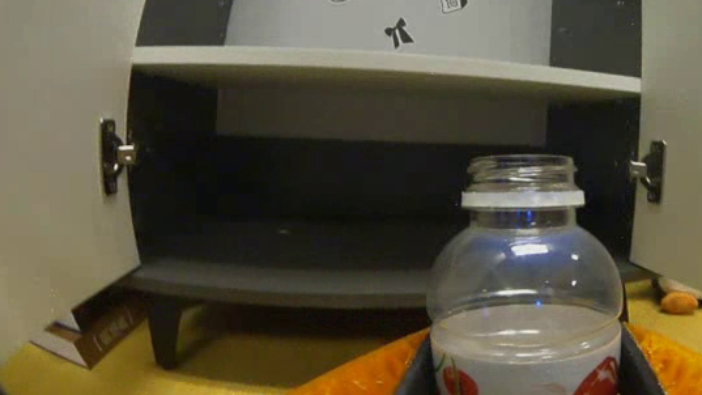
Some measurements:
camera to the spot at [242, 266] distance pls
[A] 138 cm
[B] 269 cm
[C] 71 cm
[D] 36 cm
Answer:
D
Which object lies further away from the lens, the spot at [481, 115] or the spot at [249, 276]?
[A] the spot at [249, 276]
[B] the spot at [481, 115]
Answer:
B
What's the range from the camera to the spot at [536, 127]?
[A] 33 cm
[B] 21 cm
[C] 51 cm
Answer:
C
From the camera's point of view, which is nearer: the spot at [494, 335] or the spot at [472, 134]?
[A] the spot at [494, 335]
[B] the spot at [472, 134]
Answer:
A
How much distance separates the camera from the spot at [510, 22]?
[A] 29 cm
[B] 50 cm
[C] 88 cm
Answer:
B
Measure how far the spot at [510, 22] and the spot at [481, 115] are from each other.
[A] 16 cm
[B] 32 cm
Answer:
A
